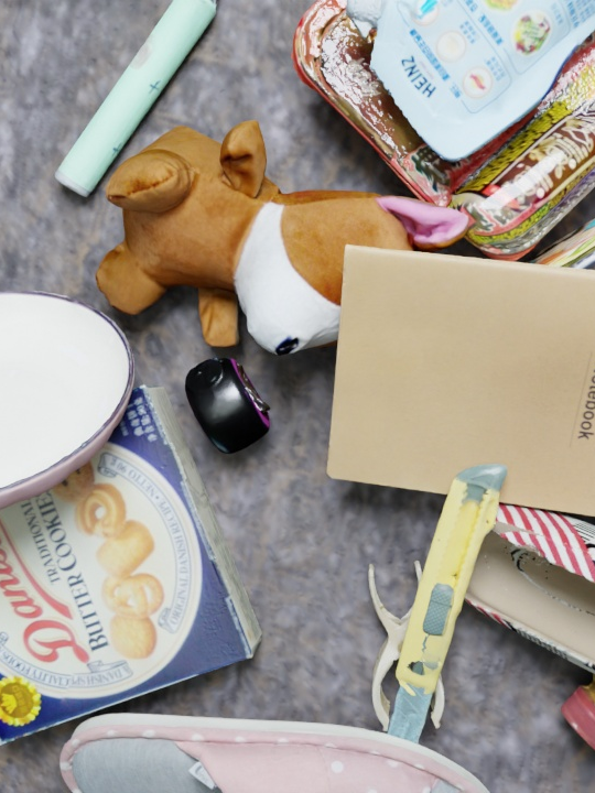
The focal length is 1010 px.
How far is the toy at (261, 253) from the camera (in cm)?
58.4
